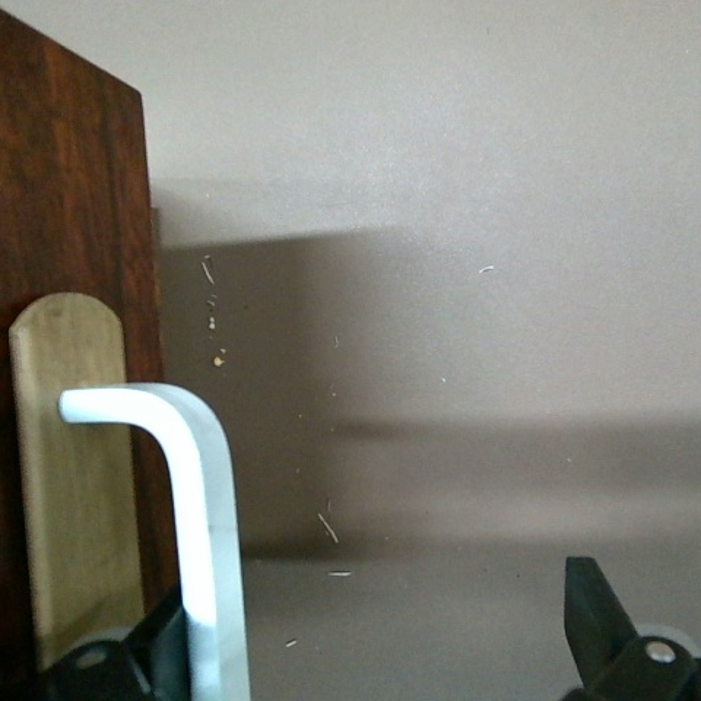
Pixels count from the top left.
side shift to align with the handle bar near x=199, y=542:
Left 39 mm.
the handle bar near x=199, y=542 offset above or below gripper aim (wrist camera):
Up 27 mm.
